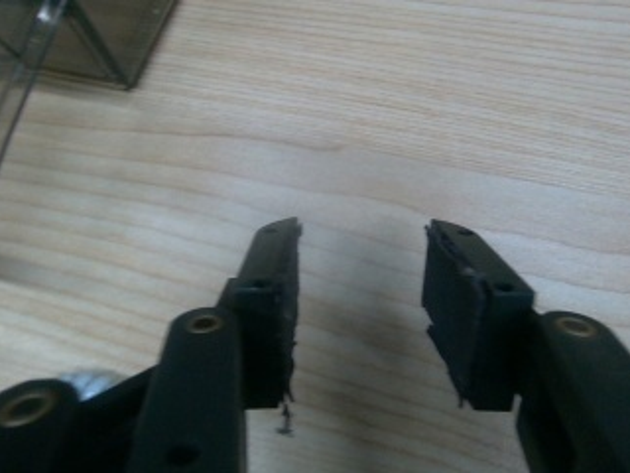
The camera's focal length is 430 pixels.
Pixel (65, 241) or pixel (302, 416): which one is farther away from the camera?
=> pixel (65, 241)
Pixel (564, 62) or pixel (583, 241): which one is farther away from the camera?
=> pixel (564, 62)
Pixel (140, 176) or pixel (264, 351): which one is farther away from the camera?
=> pixel (140, 176)
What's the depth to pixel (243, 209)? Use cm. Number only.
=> 13.6
